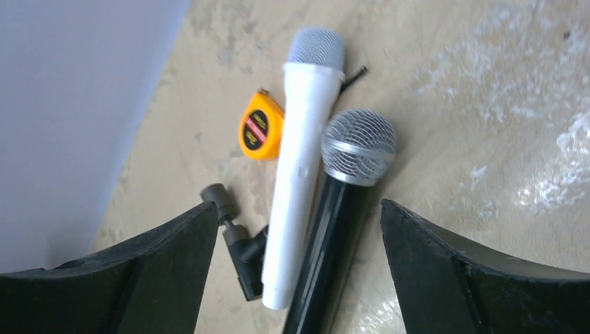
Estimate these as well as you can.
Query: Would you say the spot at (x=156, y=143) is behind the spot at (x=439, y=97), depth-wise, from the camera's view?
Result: yes
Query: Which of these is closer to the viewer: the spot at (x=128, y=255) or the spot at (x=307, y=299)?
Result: spot at (x=128, y=255)
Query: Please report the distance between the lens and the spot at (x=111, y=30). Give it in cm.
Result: 45.8
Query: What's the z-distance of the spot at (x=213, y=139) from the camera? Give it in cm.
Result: 38.5
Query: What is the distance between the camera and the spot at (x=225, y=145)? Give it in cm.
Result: 36.6
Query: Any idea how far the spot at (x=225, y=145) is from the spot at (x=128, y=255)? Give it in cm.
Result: 29.1
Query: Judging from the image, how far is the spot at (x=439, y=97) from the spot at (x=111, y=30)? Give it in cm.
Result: 47.7
